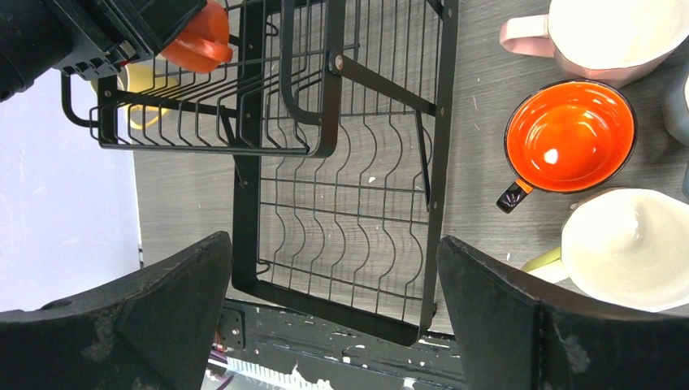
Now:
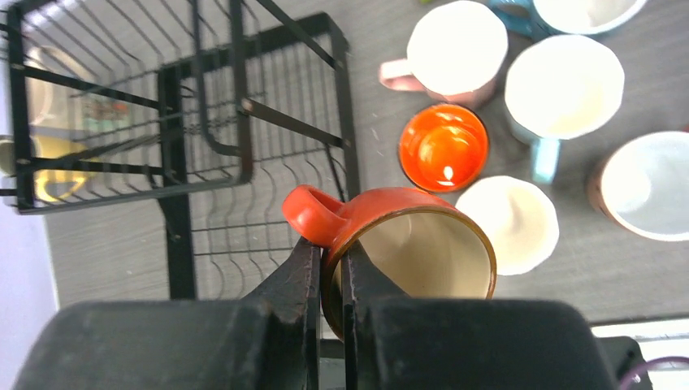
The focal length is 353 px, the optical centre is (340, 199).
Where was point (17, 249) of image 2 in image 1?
[109, 166]
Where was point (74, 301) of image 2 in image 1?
[150, 222]
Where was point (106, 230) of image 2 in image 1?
[183, 162]
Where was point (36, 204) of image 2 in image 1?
[116, 140]
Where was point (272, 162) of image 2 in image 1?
[351, 120]
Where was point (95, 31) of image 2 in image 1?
out of view
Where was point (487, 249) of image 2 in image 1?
moved
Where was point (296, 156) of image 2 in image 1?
[380, 116]
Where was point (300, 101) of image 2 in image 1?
[392, 53]
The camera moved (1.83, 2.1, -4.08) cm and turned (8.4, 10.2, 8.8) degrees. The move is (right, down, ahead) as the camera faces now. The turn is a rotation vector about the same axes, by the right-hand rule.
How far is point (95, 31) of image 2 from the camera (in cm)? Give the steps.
Match in image 1: out of view, so can't triangulate
Estimated depth ≈ 66.2 cm
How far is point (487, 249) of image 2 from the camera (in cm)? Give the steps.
Match in image 1: it moved, so can't triangulate
Estimated depth ≈ 12.8 cm
